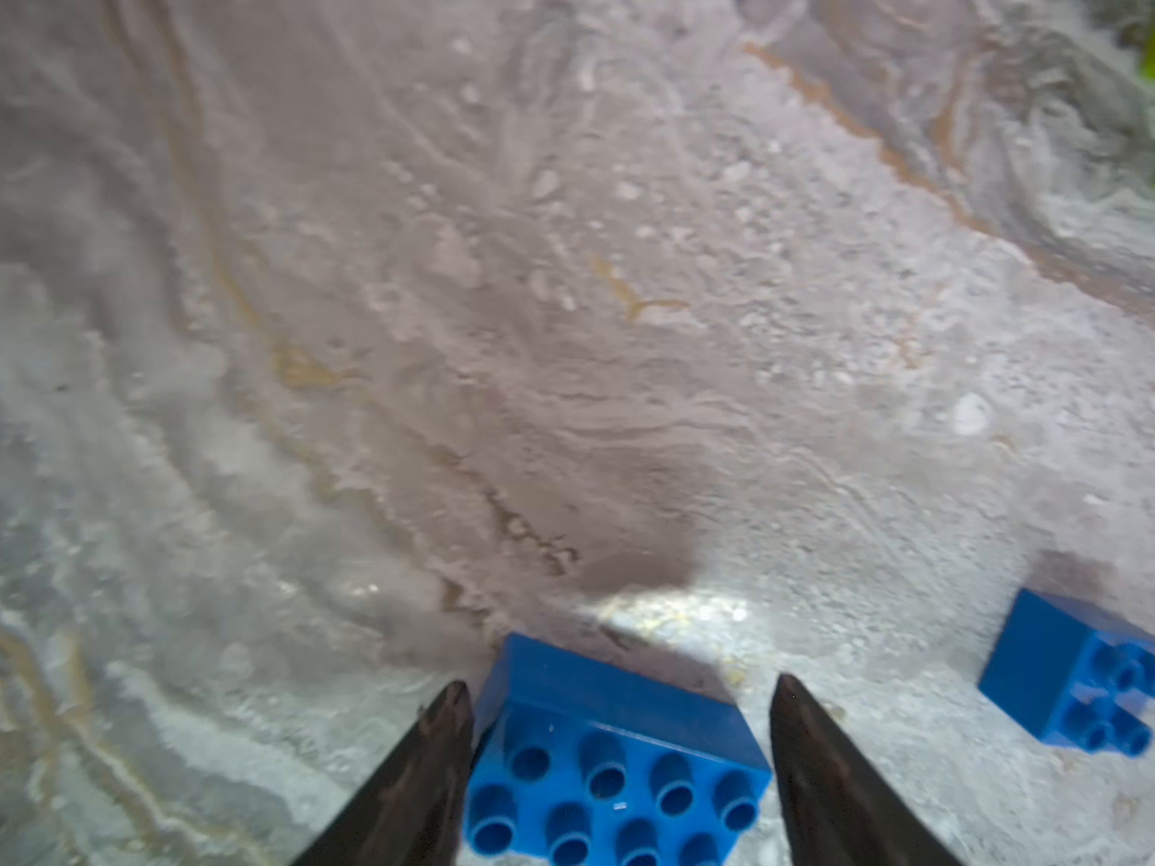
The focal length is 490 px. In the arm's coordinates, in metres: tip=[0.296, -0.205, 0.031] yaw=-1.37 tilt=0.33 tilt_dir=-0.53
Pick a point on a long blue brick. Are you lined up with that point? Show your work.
Long blue brick: pixel (612, 756)
Going straight down, the gripper lands at: (605, 636)
Gap right in the picture ≈ -0.004 m
Gap up in the picture ≈ -0.007 m
Picture right, in the arm's axes = (cos(yaw), sin(yaw)) = (cos(-1.37), sin(-1.37)) = (0.199, -0.980)
Picture up, in the arm's axes = (-sin(yaw), cos(yaw)) = (0.980, 0.199)
Move = gap right × picture right + gap up × picture up = -0.004 × (0.199, -0.980) + (-0.007) × (0.980, 0.199) = (-0.008, 0.003) m
Goal = tip + move = (0.296, -0.205) + (-0.008, 0.003) = (0.288, -0.202) m
Distance to move = √((-0.008)² + 0.003²) = 0.009 m
Lined up (within 0.02 m)? 0.009 < 0.02, so yes
